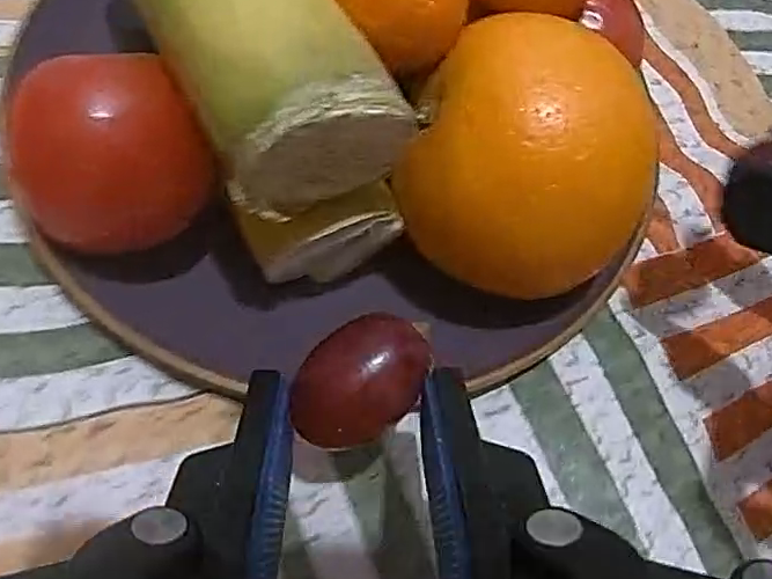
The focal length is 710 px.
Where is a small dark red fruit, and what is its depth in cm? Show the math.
Position in the image: (367, 374)
Edges: (321, 340), (396, 422)
Size in pixels = √((396 − 321)² + (422 − 340)²) = 111 px
Real size ≈ 1.9 cm
Depth = focal length × real size ÷ size in pixels = 710 × 1.9 ÷ 111 = 12.2 cm
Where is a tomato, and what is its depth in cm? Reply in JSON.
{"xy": [107, 154], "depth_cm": 14.1}
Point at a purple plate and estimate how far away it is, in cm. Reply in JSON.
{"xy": [176, 299], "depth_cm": 16.3}
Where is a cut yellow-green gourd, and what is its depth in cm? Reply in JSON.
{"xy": [234, 21], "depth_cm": 13.0}
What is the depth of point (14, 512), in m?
0.130
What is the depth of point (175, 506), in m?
0.087
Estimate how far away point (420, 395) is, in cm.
12.0
